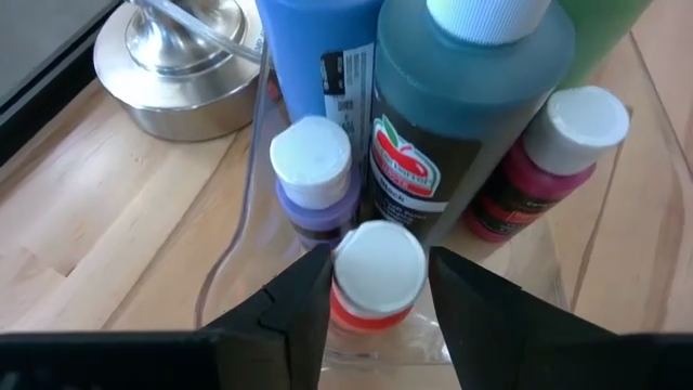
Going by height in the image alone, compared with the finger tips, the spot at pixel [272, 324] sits lower.
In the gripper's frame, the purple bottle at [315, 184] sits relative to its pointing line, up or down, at 2.1 cm up.
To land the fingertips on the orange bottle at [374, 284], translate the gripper 0.3 cm to the left, 0.3 cm down and 0.9 cm back.
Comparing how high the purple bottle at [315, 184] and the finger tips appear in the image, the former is higher.
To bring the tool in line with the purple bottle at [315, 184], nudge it left.
